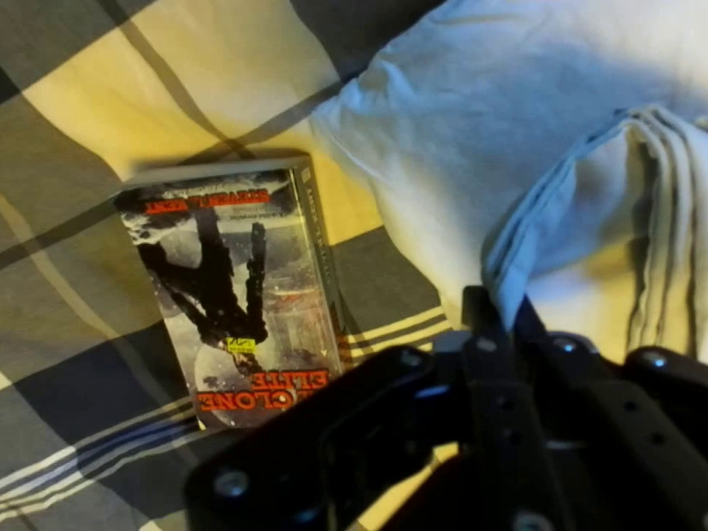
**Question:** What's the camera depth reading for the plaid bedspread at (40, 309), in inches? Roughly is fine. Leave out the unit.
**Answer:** 15

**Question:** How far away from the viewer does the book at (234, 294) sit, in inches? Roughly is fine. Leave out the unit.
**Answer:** 13

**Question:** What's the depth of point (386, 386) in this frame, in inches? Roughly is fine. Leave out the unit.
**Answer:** 4

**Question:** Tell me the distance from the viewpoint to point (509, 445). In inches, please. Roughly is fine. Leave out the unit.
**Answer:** 3

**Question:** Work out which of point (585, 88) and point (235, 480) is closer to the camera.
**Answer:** point (235, 480)

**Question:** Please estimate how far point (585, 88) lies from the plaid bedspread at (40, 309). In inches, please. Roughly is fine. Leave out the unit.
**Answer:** 14

